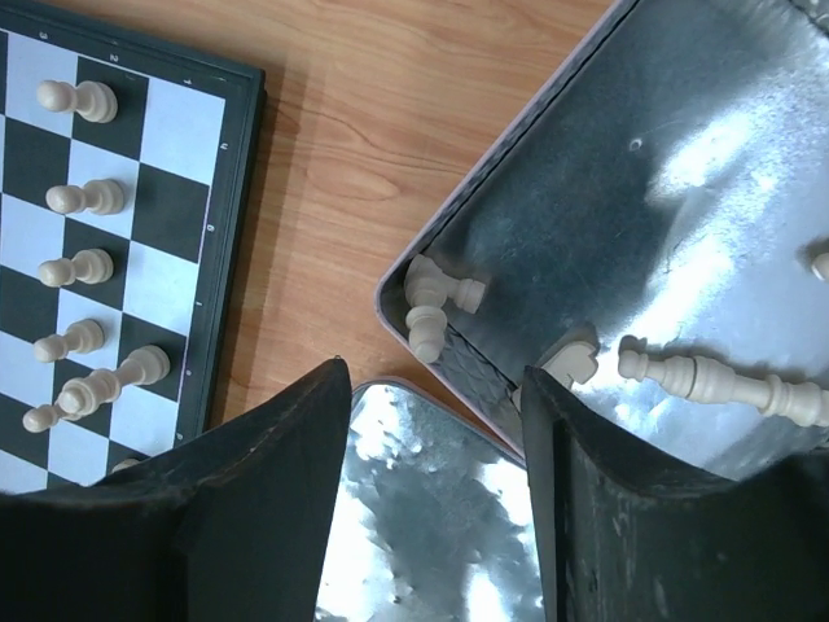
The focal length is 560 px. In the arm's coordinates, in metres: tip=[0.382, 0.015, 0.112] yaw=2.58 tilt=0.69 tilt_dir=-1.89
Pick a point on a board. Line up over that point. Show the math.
Board: pixel (5, 149)
Where the gripper would land: (486, 305)
Offset right in the image ~ -0.220 m
Offset up in the image ~ 0.068 m
Image right, in the arm's axes = (cos(yaw), sin(yaw)) = (cos(2.58), sin(2.58)) = (-0.846, 0.533)
Image up, in the arm's axes = (-sin(yaw), cos(yaw)) = (-0.533, -0.846)
Move = offset right * image right + offset up * image up = -0.220 * (-0.846, 0.533) + 0.068 * (-0.533, -0.846) = (0.150, -0.175) m
Goal = tip + move = (0.382, 0.015) + (0.150, -0.175) = (0.532, -0.160) m
Length of the move = sqrt(0.150**2 + (-0.175)**2) = 0.230 m
Lined up to begin with (within 0.02 m)? 0.230 >= 0.02, so no
